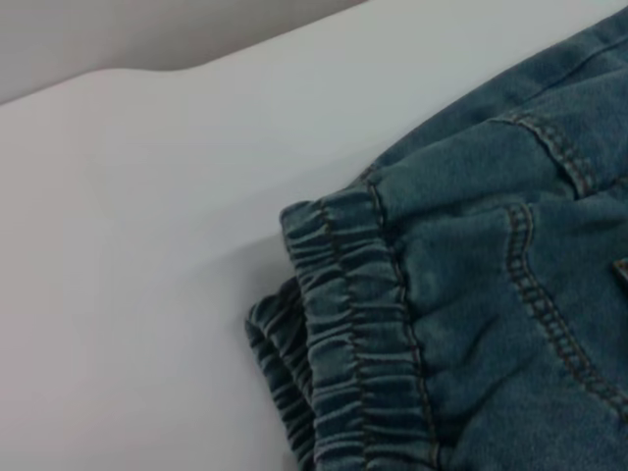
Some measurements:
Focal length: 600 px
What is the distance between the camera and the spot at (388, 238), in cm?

23.3 cm, roughly.

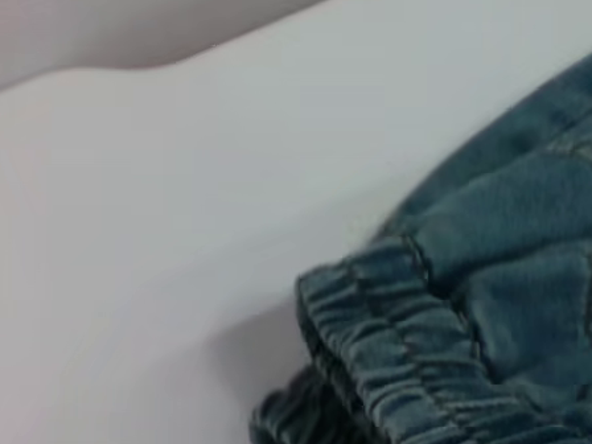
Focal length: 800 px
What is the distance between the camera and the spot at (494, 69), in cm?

34.2 cm, roughly.

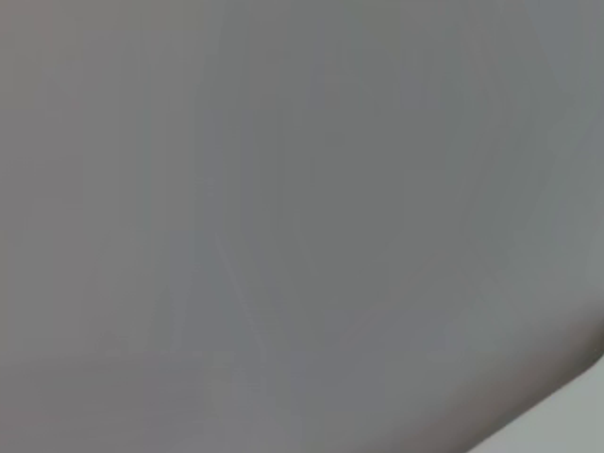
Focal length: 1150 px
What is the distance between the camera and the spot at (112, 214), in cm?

39.1 cm, roughly.

